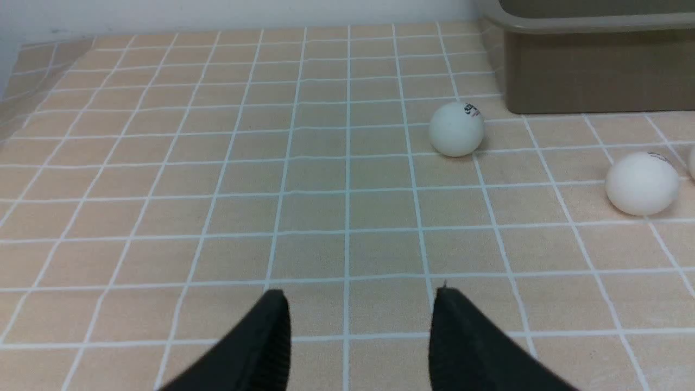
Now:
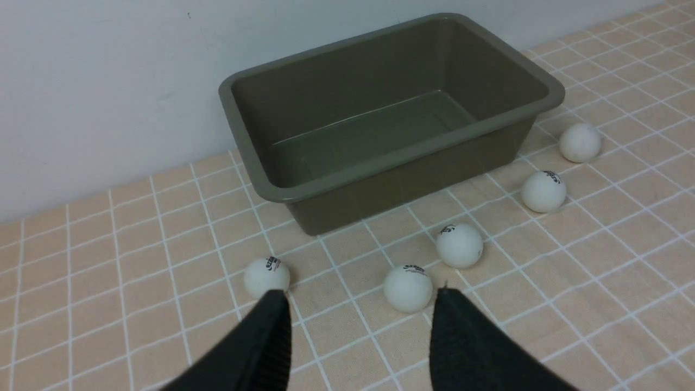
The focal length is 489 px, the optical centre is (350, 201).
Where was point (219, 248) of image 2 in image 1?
[403, 99]
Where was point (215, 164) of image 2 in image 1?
[417, 31]
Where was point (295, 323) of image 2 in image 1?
[473, 187]
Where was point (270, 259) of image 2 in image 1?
[470, 105]
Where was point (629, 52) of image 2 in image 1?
out of view
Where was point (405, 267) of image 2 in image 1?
[650, 153]
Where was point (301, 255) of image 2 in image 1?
[498, 128]
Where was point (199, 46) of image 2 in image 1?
out of view
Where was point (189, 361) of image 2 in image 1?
[346, 184]
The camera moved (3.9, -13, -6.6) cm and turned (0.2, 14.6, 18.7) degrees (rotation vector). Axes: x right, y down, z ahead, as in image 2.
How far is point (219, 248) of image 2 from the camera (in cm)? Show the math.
Match in image 1: (403, 99)
Lens distortion: small
With the camera's turn undone = (403, 99) rotated by (-0.2, -14.6, -18.7) degrees = (244, 108)
Parallax in y = 108 - 248 = -140 px
Pixels from centre = 108 - 201 = -93 px
Depth = (focal length * move down - pixels from centre * move ahead) / parallax = (489 * (-13) - (-93) * (-6.6)) / (-140) = (-6357 - 613.8) / (-140) = -6970.8 / (-140) = 49.8 cm
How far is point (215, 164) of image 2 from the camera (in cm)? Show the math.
Match in image 1: (417, 31)
Lens distortion: small
With the camera's turn undone = (417, 31) rotated by (-0.2, -14.6, -18.7) degrees = (235, 39)
Parallax in y = 39 - 164 = -125 px
Pixels from centre = 39 - 201 = -162 px
Depth = (focal length * move down - pixels from centre * move ahead) / parallax = (489 * (-13) - (-162) * (-6.6)) / (-125) = (-6357 - 1069.2) / (-125) = -7426.2 / (-125) = 59.4 cm
